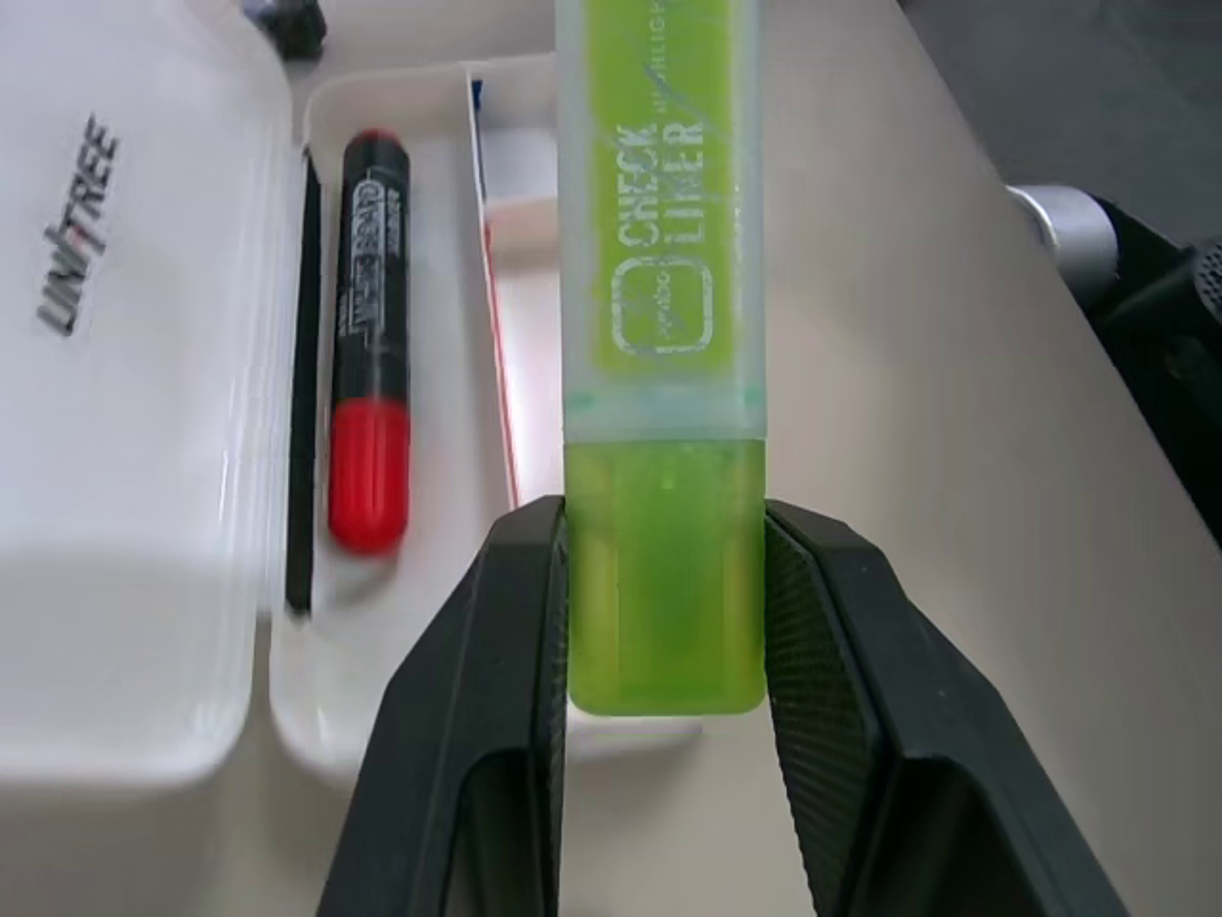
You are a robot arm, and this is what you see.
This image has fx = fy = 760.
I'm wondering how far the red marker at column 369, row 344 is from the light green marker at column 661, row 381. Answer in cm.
approx 9.9cm

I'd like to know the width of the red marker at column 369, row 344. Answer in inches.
Approximately 0.6in.

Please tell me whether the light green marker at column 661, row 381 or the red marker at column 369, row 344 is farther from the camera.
That would be the red marker.

